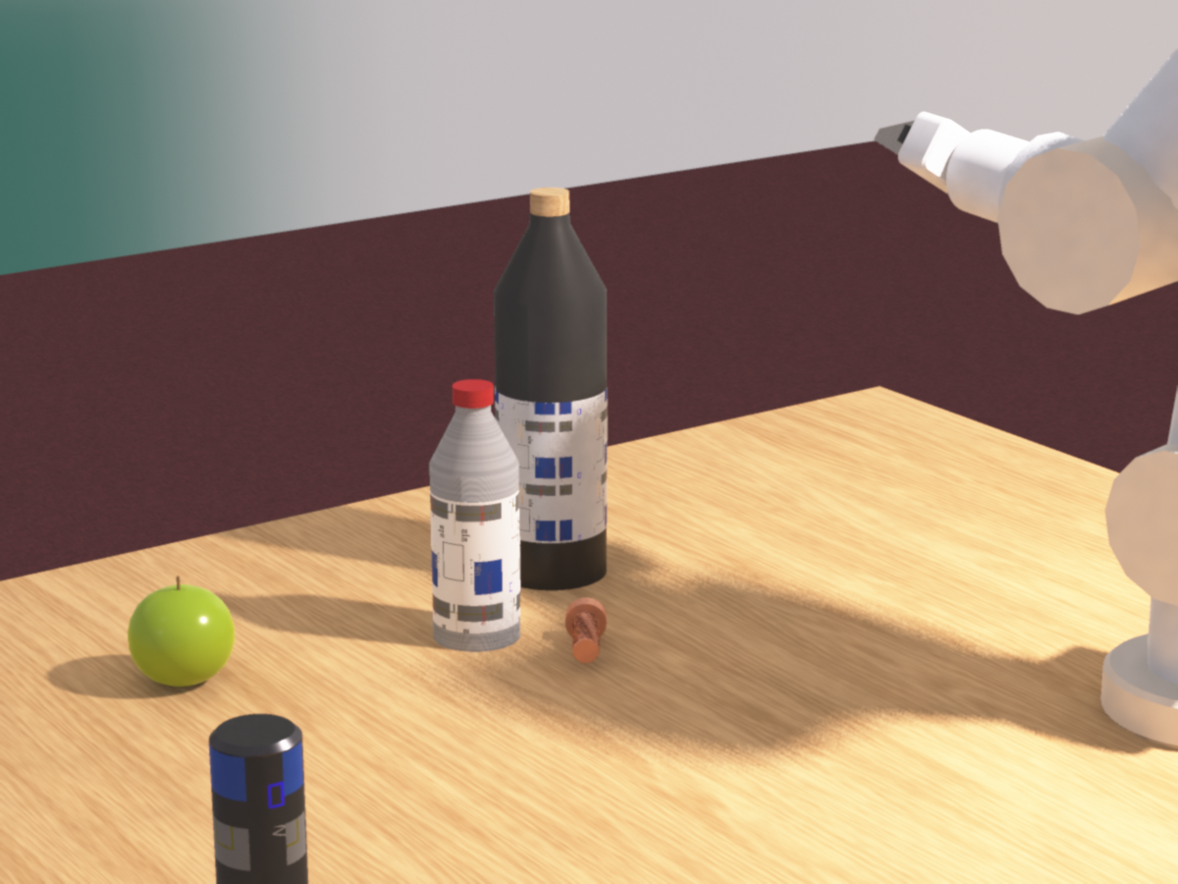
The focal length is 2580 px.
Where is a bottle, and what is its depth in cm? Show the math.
Location: (474, 527)
Edge pixels: (473, 379), (476, 651)
Apparent size = √((476 - 473)² + (651 - 379)²) = 272 px
Real size ≈ 20.3 cm
Distance = focal length × real size / apparent size = 2580 × 20.3 / 272 = 192.6 cm
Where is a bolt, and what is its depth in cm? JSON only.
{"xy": [585, 628], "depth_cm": 189.7}
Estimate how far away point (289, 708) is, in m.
1.820
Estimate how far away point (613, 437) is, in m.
5.079
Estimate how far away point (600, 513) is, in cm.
203.8
